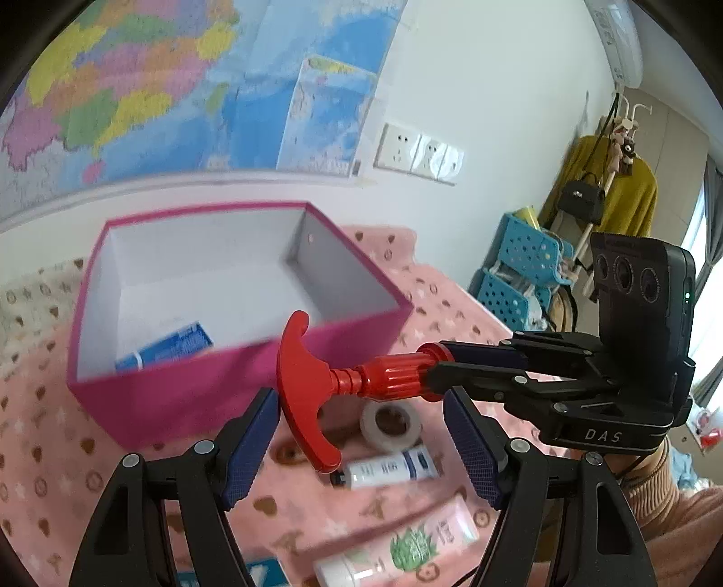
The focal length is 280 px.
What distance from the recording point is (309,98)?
11.52 inches

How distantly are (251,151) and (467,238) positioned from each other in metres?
0.620

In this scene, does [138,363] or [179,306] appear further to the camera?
[179,306]

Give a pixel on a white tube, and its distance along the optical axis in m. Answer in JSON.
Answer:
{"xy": [389, 470], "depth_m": 0.205}

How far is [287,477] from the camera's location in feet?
0.631

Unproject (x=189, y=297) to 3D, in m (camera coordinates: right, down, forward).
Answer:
(-0.217, -0.023, 0.300)

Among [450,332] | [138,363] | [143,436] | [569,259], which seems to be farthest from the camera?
[569,259]

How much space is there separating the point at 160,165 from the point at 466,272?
85.7 centimetres

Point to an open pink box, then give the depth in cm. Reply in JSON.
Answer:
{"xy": [181, 389], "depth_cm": 14.8}

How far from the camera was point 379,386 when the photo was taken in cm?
13.6

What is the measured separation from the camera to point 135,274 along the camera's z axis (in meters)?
0.272

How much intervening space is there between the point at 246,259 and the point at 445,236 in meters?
0.500

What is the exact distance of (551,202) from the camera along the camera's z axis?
35.31 inches

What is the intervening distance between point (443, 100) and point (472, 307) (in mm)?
406

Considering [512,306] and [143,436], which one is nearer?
[143,436]

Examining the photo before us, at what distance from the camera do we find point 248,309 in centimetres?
31.9

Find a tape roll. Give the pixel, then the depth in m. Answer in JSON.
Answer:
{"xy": [391, 425], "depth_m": 0.247}

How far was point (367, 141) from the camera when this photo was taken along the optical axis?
38.8 centimetres

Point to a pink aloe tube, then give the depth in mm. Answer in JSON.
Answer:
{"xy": [398, 551], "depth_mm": 145}

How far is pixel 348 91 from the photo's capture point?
0.310 metres

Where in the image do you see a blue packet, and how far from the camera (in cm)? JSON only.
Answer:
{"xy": [167, 348], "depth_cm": 21.2}

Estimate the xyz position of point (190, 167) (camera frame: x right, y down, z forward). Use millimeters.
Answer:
(-221, -191, 269)
